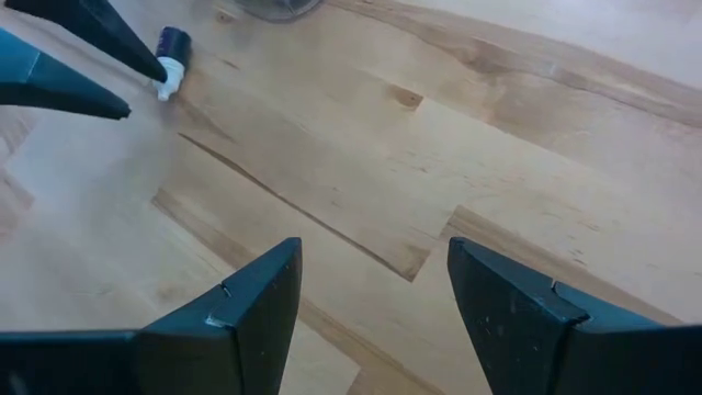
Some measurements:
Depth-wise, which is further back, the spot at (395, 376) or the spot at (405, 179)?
The spot at (405, 179)
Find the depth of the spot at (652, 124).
16.4 centimetres
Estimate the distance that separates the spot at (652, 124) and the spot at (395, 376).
16.5 centimetres
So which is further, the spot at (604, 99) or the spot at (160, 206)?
The spot at (160, 206)
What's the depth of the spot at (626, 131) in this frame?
16.5 centimetres
